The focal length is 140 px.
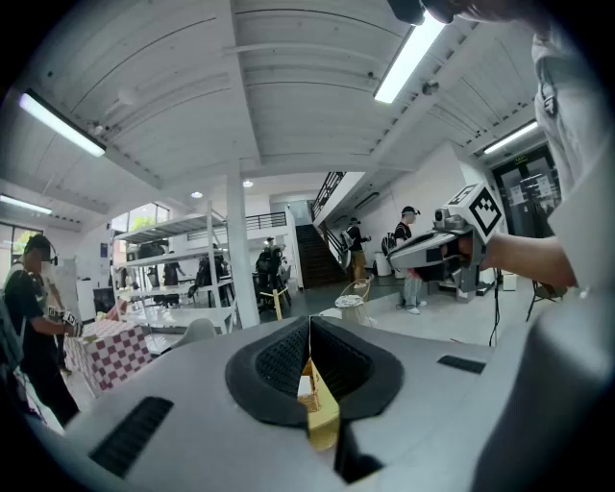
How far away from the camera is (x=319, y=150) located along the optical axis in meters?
2.174

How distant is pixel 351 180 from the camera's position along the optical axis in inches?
125.39

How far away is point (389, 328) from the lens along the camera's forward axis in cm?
175.8

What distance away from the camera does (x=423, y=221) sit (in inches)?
107.63

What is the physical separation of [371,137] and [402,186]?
1869 millimetres

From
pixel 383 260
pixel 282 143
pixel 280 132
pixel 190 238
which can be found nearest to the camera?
pixel 280 132

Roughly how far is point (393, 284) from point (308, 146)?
3143mm

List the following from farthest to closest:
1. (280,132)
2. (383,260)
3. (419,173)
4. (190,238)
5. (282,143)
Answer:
(190,238) → (383,260) → (419,173) → (282,143) → (280,132)

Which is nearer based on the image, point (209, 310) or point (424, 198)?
point (209, 310)

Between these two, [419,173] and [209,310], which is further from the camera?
[419,173]

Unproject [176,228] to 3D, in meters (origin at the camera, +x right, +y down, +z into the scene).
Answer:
(-1.866, -0.246, 1.633)

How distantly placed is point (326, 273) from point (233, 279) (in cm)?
298.5

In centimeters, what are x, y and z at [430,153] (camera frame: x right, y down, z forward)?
(254.5, -191.4, 215.3)

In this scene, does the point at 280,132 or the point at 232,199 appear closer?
the point at 280,132

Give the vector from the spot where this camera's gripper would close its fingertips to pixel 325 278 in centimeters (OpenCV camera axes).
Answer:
(51.1, 92.9, 414.7)

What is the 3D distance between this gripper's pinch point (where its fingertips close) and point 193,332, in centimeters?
146.0

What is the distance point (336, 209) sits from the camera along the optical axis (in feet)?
15.690

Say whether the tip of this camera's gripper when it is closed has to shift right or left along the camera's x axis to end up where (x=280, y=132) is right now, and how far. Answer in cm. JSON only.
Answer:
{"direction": "left", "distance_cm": 38.7}

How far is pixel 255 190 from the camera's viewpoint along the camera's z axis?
6.676 metres

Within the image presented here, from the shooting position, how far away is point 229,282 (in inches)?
71.47

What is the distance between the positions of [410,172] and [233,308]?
4467 mm

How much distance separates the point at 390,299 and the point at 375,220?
2840 millimetres

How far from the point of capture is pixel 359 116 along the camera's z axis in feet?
4.910

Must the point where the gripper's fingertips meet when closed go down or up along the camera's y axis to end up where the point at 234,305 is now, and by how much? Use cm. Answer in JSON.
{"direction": "down", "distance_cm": 78.9}

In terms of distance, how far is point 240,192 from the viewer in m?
2.040

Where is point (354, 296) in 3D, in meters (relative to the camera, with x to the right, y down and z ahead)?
(0.703, 0.779, 2.085)

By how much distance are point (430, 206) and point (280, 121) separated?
3.212 meters
